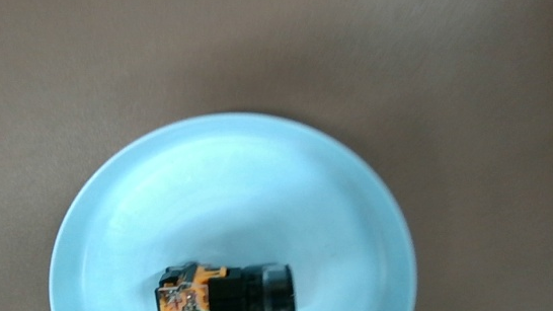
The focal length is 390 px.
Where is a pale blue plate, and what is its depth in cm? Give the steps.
Position in the image: (238, 189)
Edges: (51, 281), (415, 281)
Apparent size = 415 − 51 = 364 px
Real size ≈ 18.7 cm
Depth = focal length × real size / apparent size = 390 × 18.7 / 364 = 20.0 cm
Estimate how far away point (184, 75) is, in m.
0.192
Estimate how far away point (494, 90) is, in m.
0.204
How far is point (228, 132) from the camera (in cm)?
18.8
